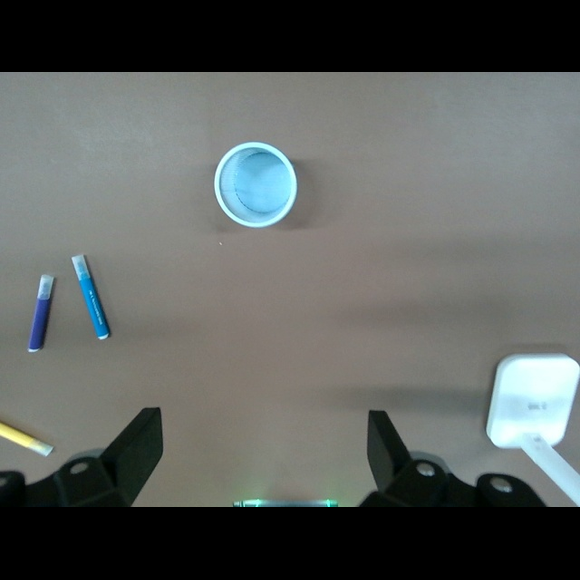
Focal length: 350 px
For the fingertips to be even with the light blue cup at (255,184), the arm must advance 32.8 cm.
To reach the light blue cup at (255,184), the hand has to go left.
